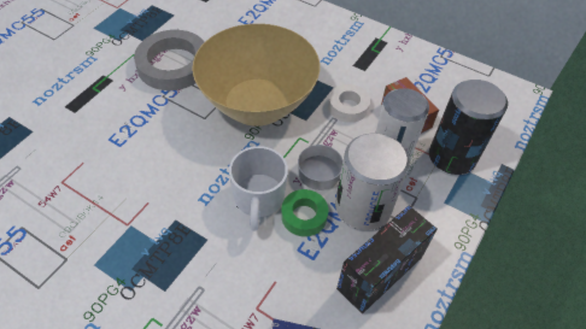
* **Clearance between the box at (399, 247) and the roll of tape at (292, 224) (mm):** 68 millimetres
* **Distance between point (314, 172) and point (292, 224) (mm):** 98 millimetres
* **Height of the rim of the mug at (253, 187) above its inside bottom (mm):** 54 millimetres
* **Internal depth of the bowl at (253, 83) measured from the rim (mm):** 74 millimetres
